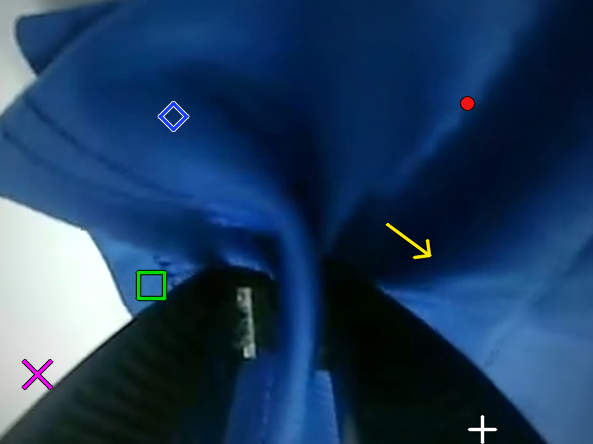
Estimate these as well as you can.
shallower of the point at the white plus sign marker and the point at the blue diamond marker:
The point at the white plus sign marker.
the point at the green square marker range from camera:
14.0 cm.
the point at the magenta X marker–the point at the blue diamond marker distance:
8.8 cm.
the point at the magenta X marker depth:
17.2 cm.
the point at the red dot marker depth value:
10.6 cm.
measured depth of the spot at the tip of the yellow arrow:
12.1 cm.
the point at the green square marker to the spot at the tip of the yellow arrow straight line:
5.5 cm.
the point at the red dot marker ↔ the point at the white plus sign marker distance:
4.6 cm.
